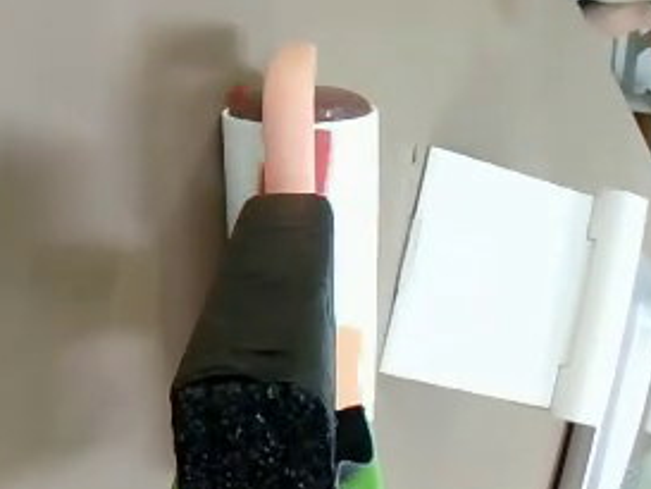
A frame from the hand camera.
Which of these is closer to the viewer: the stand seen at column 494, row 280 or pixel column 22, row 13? pixel column 22, row 13
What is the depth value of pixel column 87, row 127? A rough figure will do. 21cm
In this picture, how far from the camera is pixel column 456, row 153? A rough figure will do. 42cm
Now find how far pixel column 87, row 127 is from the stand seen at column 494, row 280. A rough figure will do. 23cm
